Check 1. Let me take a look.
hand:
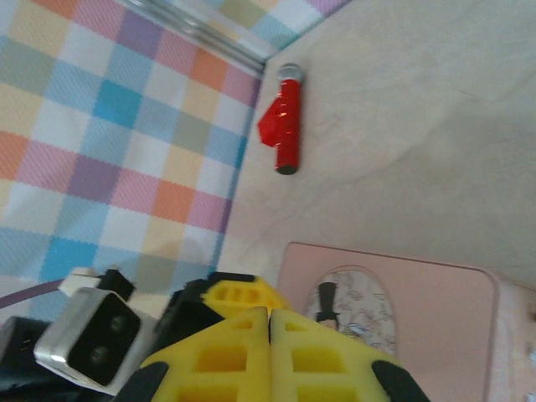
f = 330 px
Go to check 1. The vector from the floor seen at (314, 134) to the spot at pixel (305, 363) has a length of 53.3 centimeters.
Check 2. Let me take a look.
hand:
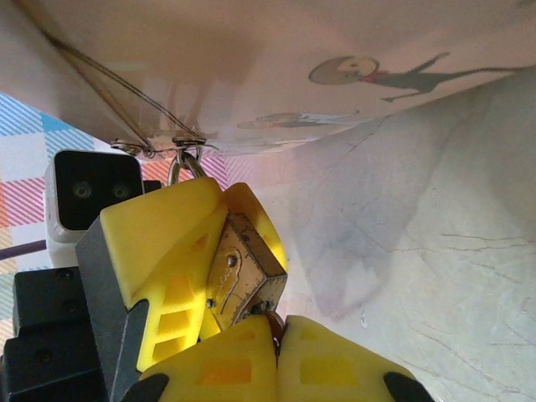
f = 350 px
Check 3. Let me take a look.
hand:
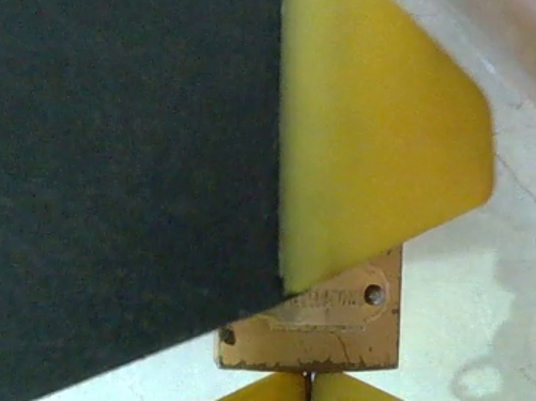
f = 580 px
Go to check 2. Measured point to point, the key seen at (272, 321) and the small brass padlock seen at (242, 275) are 1.6 centimeters apart.
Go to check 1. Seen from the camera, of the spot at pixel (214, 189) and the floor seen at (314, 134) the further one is the spot at pixel (214, 189).
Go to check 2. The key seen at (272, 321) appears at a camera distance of 8.6 centimeters.
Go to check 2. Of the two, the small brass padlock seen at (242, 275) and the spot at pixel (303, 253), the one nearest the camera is the small brass padlock seen at (242, 275).
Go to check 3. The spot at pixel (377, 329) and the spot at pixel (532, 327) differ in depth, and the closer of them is the spot at pixel (377, 329).
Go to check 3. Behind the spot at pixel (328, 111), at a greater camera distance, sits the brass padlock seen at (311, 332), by 3.1 centimeters.
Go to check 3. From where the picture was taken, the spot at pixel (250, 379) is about 15.9 centimeters away.
